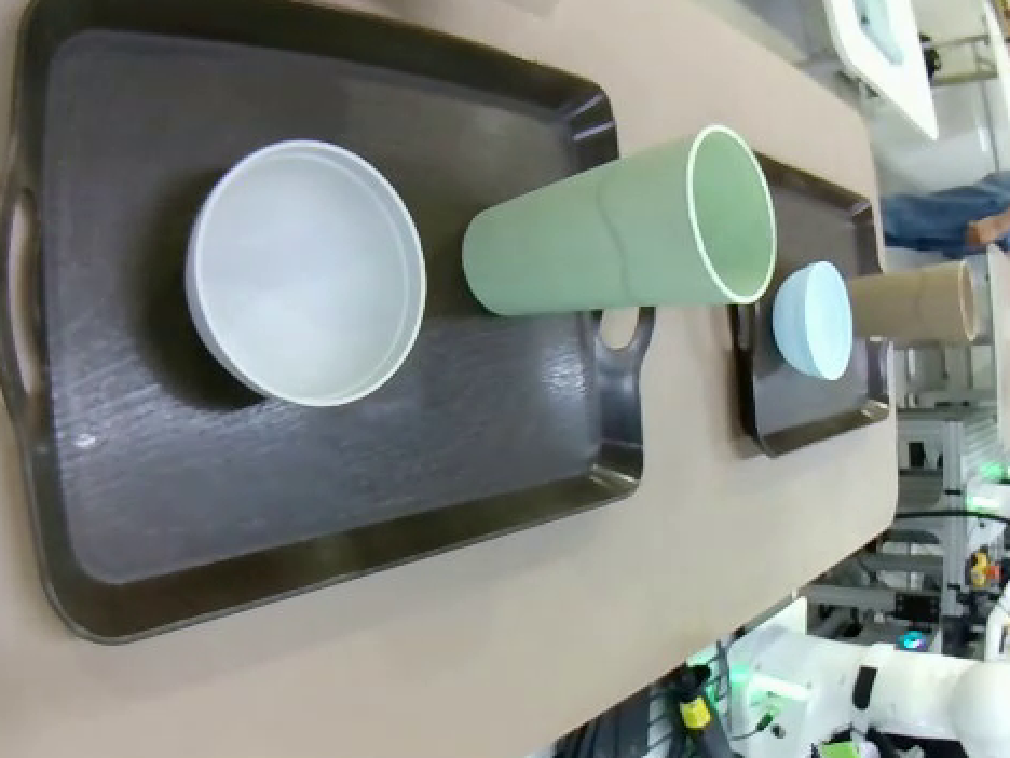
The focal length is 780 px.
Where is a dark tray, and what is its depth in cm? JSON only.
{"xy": [193, 499], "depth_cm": 33.5}
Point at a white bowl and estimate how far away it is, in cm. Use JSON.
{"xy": [303, 262], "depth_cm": 34.9}
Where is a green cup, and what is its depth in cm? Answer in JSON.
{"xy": [672, 221], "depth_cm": 32.8}
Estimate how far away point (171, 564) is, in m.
0.33
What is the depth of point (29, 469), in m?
0.27
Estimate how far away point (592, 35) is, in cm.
55.1
